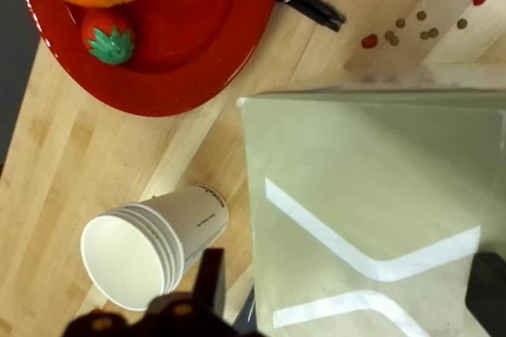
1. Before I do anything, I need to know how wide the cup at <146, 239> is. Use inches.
2.6 in
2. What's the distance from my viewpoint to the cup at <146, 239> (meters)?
0.314 m
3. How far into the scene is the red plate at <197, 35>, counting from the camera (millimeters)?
361 mm
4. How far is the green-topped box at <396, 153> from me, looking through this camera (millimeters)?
169 mm
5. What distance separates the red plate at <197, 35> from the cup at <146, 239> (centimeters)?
17.3 cm
